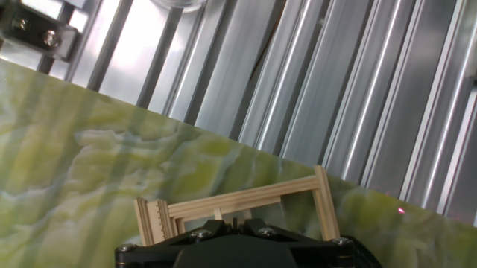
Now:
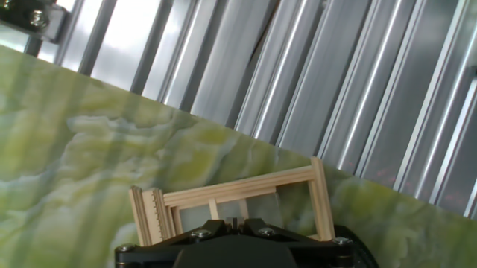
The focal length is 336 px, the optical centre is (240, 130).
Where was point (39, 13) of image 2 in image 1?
[52, 34]
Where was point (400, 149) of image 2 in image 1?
[403, 159]
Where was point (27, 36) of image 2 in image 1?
[40, 55]
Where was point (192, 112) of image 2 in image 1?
[196, 125]
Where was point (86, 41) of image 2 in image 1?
[95, 60]
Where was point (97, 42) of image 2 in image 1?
[105, 60]
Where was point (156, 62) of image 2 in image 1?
[161, 77]
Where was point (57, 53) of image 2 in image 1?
[68, 70]
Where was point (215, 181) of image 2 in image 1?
[219, 192]
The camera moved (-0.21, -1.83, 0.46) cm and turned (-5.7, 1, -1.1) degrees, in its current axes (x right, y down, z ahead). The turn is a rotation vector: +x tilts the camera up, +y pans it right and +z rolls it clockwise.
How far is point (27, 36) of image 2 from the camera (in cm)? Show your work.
In image 1: (40, 55)
Lens distortion: small
Corrected for the turn = (40, 55) rotated by (5.7, -1, 1.1) degrees = (28, 14)
Shift in y = 14 - 36 = -22 px
Pixels from centre = 14 - 130 = -116 px
Depth = (focal length × move down - pixels from centre × move ahead) / shift = (336 × (-1.83) - (-116) × 0.46) / (-22) = (-614.88 - (-53.36)) / (-22) = -561.52 / (-22) = 25.5 cm
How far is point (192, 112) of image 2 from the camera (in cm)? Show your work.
In image 1: (196, 125)
Lens distortion: small
Corrected for the turn = (196, 125) rotated by (5.7, -1, 1.1) degrees = (190, 90)
Shift in y = 90 - 112 = -22 px
Pixels from centre = 90 - 130 = -40 px
Depth = (focal length × move down - pixels from centre × move ahead) / shift = (336 × (-1.83) - (-40) × 0.46) / (-22) = (-614.88 - (-18.4)) / (-22) = -596.48 / (-22) = 27.1 cm
